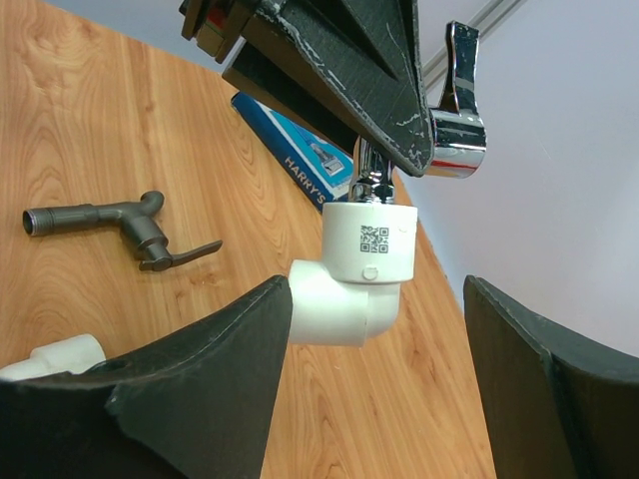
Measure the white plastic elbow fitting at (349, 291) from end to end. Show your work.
Actual span ≈ 5.3 cm
Opposite edges: (346, 344), (356, 202)
Span in pixels = sqrt((356 - 346)^2 + (344 - 202)^2) = 142 px
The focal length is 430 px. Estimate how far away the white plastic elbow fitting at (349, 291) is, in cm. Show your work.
Depth = focal length * actual span / span in pixels = 430 * 5.3 / 142 = 16.0 cm
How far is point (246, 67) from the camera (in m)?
0.158
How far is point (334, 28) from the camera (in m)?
0.138
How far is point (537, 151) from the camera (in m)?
0.667
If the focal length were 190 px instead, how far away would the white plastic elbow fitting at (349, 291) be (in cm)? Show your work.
Depth = focal length * actual span / span in pixels = 190 * 5.3 / 142 = 7.1 cm
